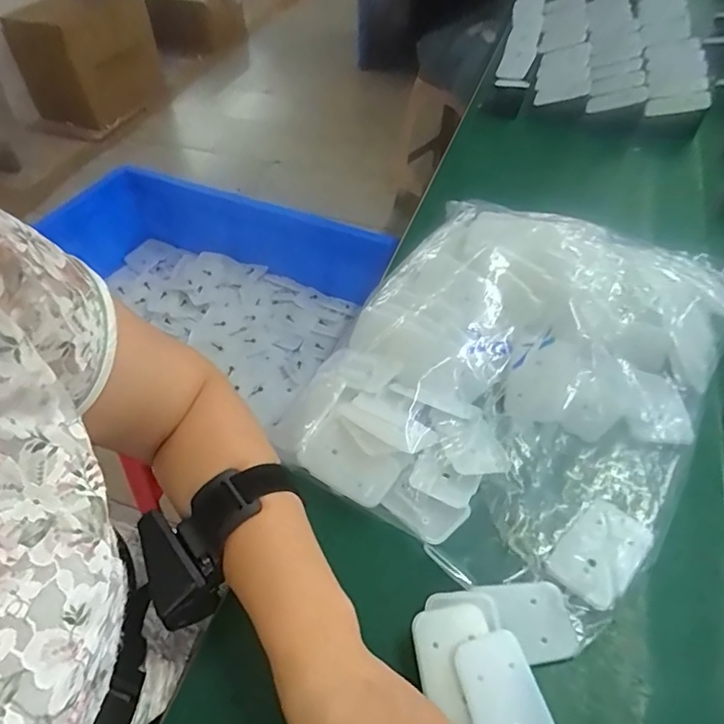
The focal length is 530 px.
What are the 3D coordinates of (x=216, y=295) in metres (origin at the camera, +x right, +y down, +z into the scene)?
(-0.227, -0.103, 0.823)

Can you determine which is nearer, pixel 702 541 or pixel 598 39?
pixel 702 541

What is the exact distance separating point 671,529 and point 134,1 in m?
2.366

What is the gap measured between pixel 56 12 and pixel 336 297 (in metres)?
1.699

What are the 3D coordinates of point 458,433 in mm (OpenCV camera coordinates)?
(66, 50, 367)

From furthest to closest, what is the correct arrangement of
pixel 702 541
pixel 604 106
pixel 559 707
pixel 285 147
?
pixel 285 147 > pixel 604 106 > pixel 702 541 > pixel 559 707

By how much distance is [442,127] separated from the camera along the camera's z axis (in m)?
1.537

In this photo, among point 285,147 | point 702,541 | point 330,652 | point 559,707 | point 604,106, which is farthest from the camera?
point 285,147

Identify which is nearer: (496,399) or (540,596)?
(540,596)

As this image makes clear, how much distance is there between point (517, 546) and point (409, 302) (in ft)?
0.671

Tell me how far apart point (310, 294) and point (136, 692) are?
638mm

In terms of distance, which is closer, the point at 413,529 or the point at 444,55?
the point at 413,529

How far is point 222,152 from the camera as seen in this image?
2.011 metres

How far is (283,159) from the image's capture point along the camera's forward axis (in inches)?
77.27

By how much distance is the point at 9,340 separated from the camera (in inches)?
7.33

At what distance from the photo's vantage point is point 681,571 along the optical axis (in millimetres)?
349

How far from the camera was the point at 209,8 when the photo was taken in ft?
7.318

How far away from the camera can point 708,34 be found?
743 mm

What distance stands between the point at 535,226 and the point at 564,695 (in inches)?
13.54

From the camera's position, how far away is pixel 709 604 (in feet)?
1.086

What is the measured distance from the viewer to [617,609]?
1.045 feet

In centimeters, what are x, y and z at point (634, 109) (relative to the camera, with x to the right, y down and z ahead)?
(32.6, -30.2, 67.2)

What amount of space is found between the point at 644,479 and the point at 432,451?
0.491 feet
